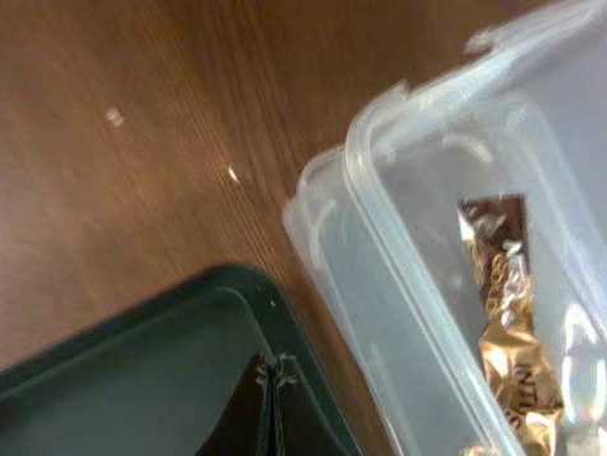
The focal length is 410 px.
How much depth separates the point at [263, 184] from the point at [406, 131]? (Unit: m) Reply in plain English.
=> Measured from the camera, the point at [406, 131] sits behind the point at [263, 184] by 0.037 metres.
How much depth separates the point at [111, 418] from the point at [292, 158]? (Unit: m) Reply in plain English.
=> Measured from the camera, the point at [292, 158] sits behind the point at [111, 418] by 0.051 metres.
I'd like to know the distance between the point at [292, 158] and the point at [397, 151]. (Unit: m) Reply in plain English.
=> Straight-line distance, the point at [292, 158] to the point at [397, 151]: 0.072 metres.
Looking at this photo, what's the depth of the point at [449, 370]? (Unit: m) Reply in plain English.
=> The point at [449, 370] appears at a camera distance of 0.249 metres.
